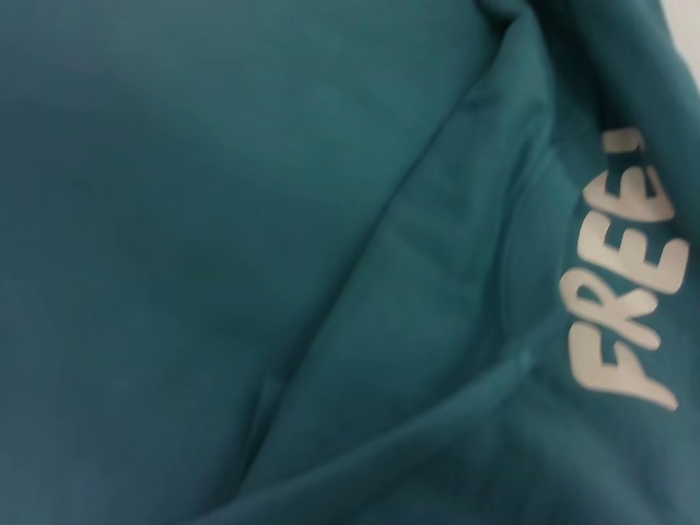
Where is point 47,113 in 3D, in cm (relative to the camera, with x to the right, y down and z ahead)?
(-13.1, -6.8, 29.9)

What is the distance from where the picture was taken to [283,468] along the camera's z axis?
0.741ft

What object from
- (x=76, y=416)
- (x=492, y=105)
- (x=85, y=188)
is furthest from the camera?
(x=492, y=105)

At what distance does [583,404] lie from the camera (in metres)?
0.259

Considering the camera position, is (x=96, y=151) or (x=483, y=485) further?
(x=96, y=151)

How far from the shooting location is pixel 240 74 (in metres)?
0.343

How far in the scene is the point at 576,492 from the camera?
232mm

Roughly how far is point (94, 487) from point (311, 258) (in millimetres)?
120

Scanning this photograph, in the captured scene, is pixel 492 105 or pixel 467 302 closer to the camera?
pixel 467 302

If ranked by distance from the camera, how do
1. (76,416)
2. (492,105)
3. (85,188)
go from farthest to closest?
(492,105)
(85,188)
(76,416)

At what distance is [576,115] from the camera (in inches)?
14.45

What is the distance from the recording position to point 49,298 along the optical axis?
249 mm

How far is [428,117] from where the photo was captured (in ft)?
1.160

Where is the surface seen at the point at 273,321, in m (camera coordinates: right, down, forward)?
(-0.027, 0.022, 0.262)

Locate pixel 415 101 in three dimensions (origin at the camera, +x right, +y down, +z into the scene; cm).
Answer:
(3.9, -8.9, 36.0)

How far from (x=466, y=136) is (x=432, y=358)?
0.436 feet

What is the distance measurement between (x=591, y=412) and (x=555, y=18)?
240mm

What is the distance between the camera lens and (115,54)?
0.333m

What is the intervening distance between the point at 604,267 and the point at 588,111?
0.103m

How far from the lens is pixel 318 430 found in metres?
0.236

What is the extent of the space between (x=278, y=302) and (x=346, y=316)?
0.028 meters

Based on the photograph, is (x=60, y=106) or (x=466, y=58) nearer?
(x=60, y=106)
